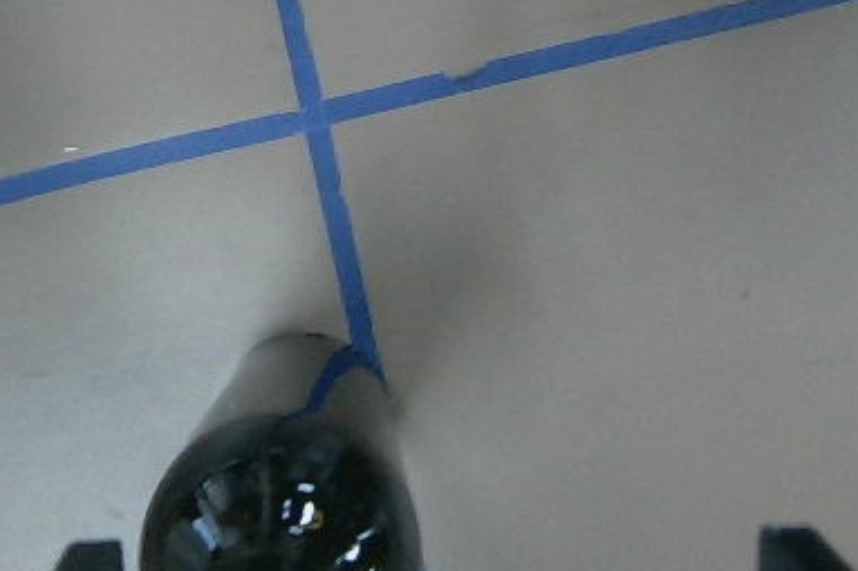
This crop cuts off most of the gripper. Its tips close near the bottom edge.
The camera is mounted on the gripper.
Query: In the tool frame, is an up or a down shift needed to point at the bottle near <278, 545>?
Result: down
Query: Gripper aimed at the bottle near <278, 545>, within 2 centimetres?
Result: no
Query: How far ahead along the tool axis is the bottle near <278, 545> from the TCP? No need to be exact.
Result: 8 centimetres
